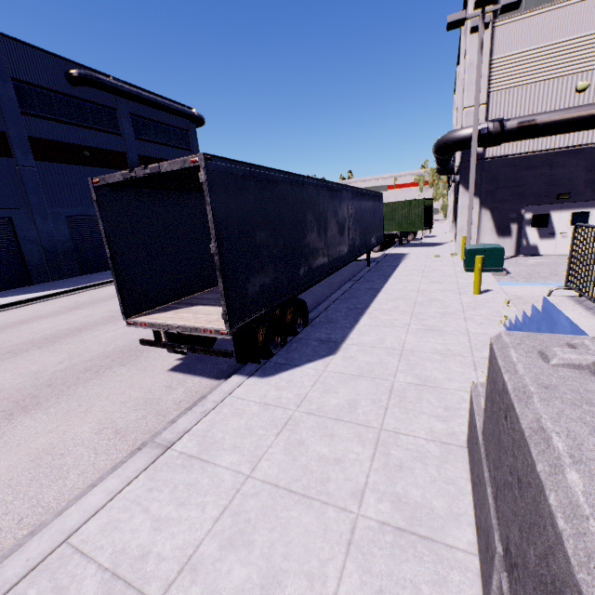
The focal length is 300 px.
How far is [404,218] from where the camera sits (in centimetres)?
2131

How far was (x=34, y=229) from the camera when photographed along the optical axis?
1972cm

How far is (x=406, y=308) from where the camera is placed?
863 cm

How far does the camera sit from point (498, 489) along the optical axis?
1.79 meters

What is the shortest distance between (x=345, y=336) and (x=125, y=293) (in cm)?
487

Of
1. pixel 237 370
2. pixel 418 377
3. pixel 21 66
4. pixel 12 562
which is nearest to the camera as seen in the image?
pixel 12 562

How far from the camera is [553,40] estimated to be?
1327 cm

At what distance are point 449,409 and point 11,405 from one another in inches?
310

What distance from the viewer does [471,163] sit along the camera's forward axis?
41.8 ft

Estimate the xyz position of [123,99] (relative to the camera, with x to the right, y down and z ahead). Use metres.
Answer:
(-14.42, -16.42, 24.61)

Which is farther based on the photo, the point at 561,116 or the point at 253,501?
the point at 561,116

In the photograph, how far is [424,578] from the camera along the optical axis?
2.30 m

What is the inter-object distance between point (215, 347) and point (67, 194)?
21.6 metres

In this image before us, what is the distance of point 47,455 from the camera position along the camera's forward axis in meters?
4.37

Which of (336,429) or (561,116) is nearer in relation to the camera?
(336,429)

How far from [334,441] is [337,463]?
358mm

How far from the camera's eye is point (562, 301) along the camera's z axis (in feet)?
13.1

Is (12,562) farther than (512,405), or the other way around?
(12,562)

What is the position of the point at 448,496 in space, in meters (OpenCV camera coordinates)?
(1.49, 1.97, 2.94)

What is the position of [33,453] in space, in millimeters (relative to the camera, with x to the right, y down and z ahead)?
(-3928, 2321, 4434)

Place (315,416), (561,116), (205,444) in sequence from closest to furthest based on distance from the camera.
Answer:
(205,444) → (315,416) → (561,116)

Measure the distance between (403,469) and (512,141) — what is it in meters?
16.7

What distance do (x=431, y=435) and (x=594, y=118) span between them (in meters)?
16.4
